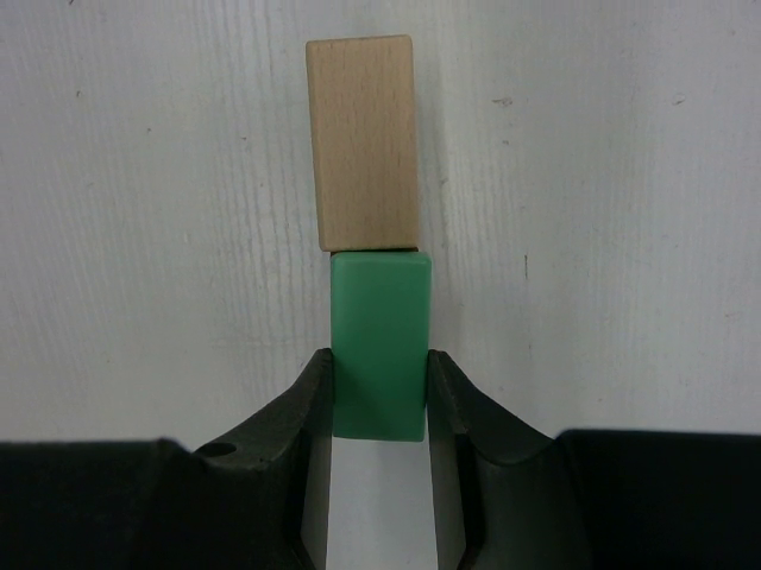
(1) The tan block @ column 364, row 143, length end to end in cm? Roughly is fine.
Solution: 6 cm.
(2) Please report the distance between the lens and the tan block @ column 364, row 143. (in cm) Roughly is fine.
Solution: 13 cm.
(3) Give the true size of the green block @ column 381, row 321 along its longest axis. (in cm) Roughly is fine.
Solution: 6 cm.
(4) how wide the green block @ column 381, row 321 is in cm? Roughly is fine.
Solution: 3 cm.
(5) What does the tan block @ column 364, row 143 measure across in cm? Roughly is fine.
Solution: 3 cm.
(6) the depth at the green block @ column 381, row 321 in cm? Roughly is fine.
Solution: 14 cm.
